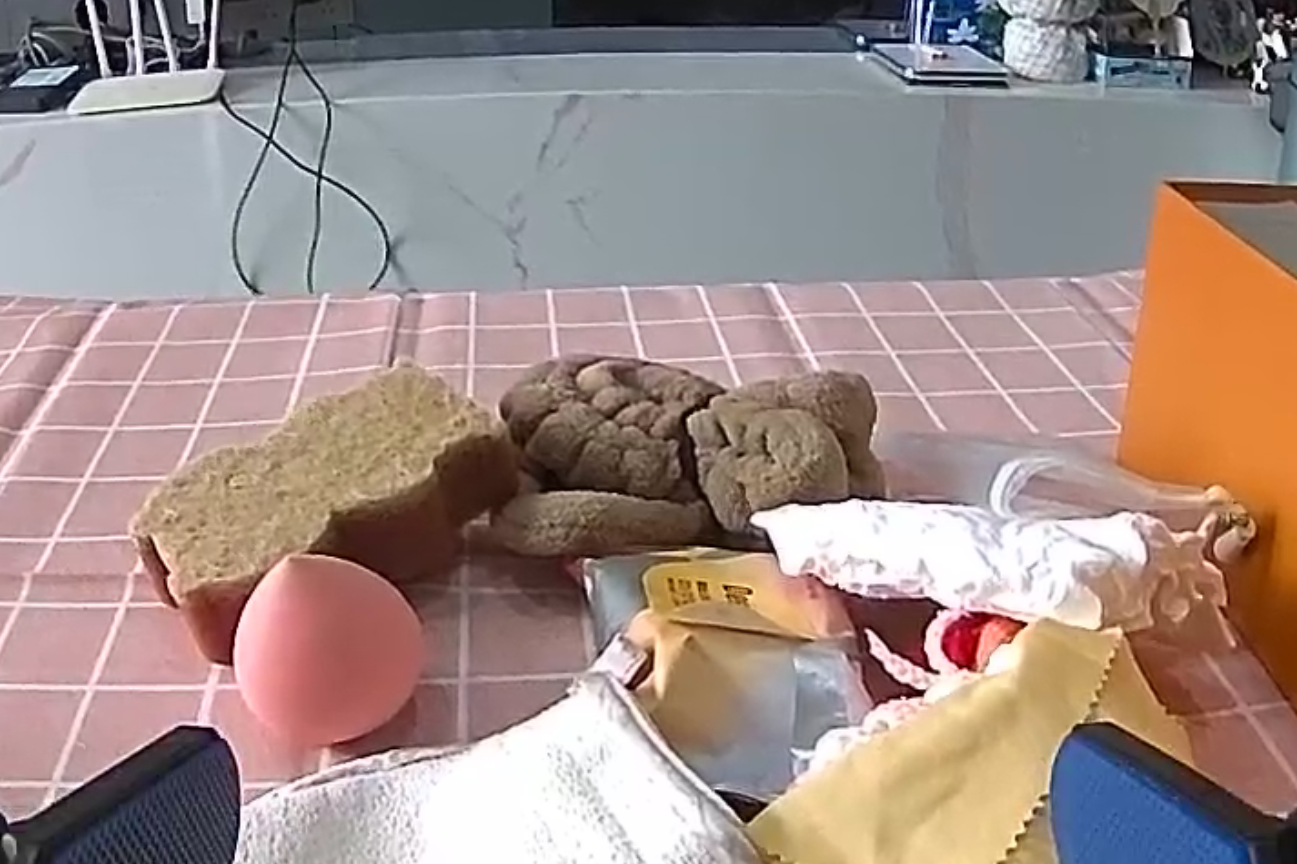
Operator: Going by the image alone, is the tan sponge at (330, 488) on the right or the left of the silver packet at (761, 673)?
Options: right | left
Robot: left
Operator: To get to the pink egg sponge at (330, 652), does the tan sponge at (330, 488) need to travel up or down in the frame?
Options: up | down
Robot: down
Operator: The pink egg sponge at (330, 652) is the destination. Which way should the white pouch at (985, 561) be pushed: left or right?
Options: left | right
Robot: left
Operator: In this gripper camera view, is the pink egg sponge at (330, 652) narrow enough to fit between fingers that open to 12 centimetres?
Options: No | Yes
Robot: Yes
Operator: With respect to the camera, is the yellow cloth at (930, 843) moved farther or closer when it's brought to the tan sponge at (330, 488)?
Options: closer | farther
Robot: farther
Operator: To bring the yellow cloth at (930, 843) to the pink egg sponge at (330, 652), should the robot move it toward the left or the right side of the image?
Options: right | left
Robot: left
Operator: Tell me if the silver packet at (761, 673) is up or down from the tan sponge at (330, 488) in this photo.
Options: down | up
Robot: down
